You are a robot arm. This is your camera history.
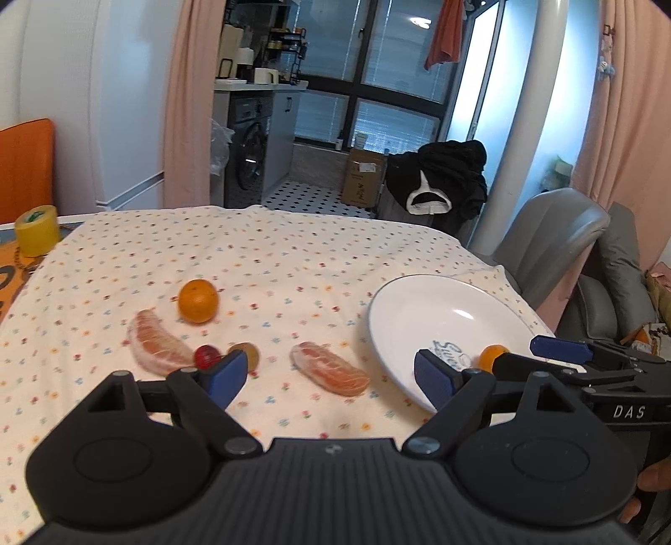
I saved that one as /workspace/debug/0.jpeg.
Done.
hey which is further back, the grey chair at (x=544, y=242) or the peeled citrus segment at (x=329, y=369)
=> the grey chair
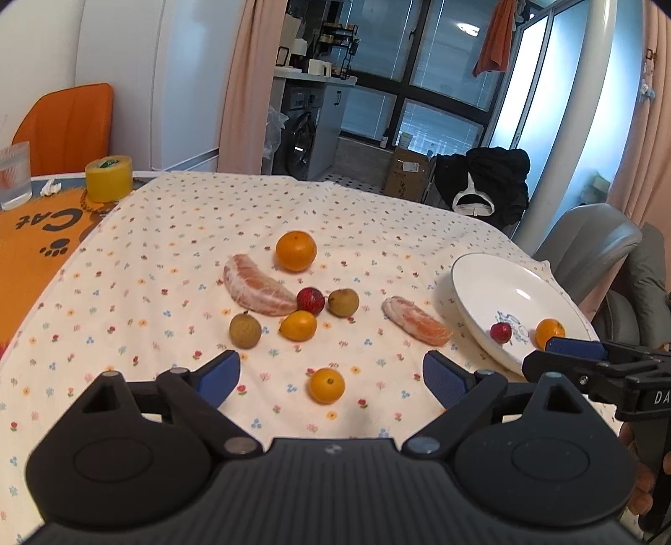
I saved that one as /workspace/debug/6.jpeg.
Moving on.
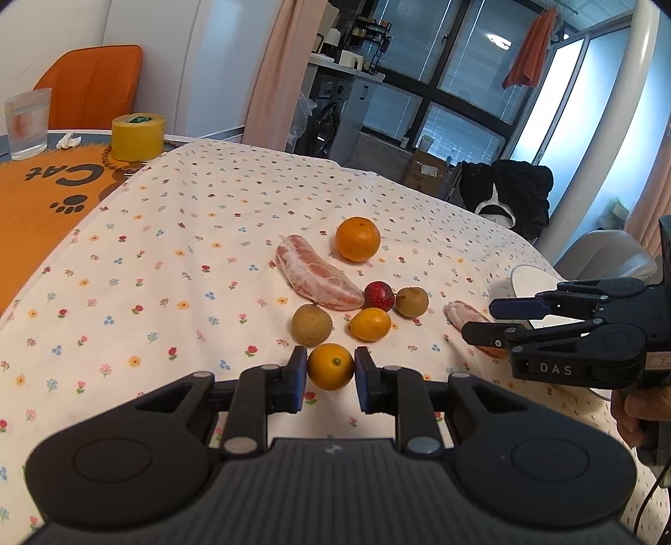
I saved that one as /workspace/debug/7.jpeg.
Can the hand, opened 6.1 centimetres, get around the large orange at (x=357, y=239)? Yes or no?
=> yes
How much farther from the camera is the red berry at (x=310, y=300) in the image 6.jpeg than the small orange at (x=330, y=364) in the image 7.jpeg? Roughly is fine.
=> 13 centimetres
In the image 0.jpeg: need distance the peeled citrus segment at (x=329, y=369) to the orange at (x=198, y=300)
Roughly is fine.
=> roughly 14 centimetres
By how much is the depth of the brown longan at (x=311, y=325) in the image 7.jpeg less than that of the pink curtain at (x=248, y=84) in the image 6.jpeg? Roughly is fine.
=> 81 centimetres
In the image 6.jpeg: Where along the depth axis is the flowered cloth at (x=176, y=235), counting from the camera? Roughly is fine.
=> roughly 33 centimetres
